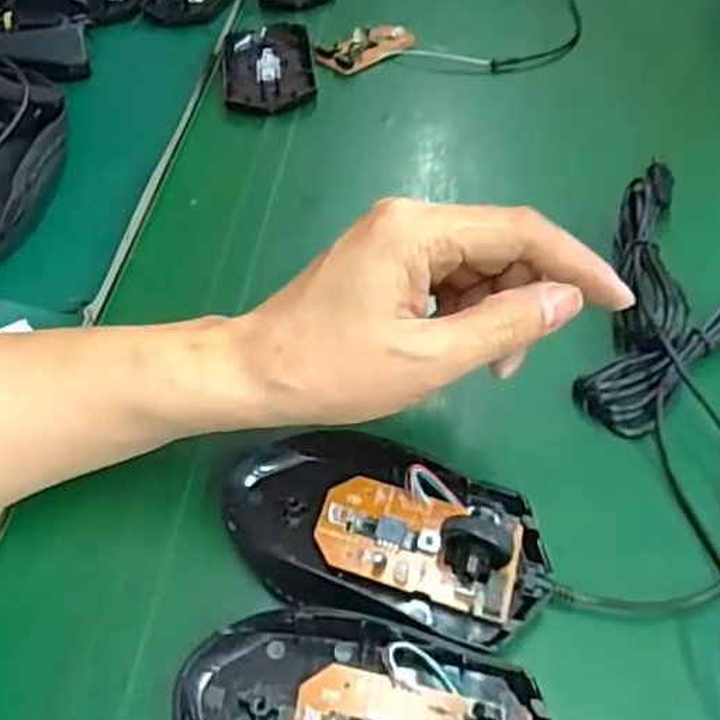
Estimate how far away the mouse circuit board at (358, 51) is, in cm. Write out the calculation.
Edges: (321, 64), (405, 28)
Real span ≈ 6.4 cm
Span in the image = √((405 − 321)² + (64 − 28)²) = 91 px
Focal length ≈ 790 px
Depth = focal length × real span ÷ span in the image = 790 × 6.4 ÷ 91 = 55.6 cm
